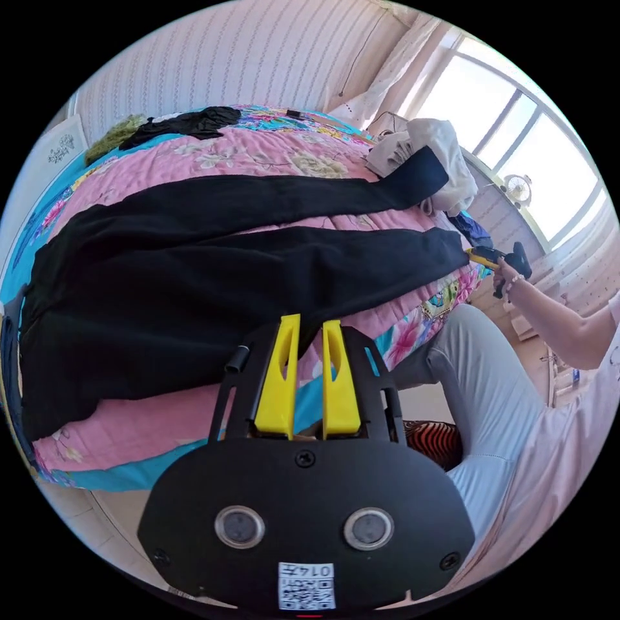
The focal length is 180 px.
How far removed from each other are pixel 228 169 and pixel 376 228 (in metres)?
0.338

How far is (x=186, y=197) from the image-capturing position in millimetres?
204

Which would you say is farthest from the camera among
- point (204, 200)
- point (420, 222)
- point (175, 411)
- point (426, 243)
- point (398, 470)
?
point (420, 222)

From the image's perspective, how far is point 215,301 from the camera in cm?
17.3

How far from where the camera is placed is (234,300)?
0.588ft

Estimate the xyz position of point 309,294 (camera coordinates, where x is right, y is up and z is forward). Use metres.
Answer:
(-0.004, 0.025, 0.210)

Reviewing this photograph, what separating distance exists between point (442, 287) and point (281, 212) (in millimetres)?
361

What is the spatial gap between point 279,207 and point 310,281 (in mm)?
146

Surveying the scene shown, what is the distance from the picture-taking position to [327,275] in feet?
0.716

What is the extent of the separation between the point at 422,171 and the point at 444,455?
2.193 ft

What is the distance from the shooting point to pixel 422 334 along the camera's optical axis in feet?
1.056

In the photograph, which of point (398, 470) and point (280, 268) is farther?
point (280, 268)

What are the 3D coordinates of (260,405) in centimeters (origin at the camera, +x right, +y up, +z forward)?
(-2.1, -3.6, 6.7)

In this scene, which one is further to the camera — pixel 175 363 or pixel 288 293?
pixel 288 293

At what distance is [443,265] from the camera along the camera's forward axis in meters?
0.324

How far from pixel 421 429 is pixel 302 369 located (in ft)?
0.911

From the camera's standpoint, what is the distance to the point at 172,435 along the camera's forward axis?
126 mm

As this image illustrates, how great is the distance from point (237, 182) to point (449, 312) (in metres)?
0.543

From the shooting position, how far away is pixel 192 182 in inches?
8.43

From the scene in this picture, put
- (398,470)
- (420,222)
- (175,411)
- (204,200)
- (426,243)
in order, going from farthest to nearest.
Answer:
1. (420,222)
2. (426,243)
3. (204,200)
4. (175,411)
5. (398,470)

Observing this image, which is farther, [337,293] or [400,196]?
[400,196]

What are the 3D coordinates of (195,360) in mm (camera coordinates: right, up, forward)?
(-112, -42, 150)

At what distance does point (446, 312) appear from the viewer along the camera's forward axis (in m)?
0.375
